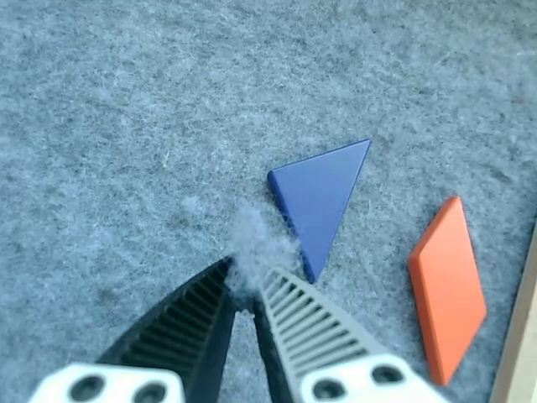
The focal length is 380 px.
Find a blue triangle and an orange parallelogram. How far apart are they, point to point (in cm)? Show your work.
Blue triangle: pixel (319, 197), depth ≈ 14.6 cm
Orange parallelogram: pixel (446, 290), depth ≈ 14.4 cm
Offset across the image ≈ 5.9 cm
Depth offset = 14.6 − 14.4 = 0.2 cm
Straight-line distance = √(offset across the image² + depth offset²) = √(5.9² + 0.2²) = 5.9 cm
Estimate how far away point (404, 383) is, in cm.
7.2
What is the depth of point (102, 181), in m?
0.143
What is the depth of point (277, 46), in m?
0.168
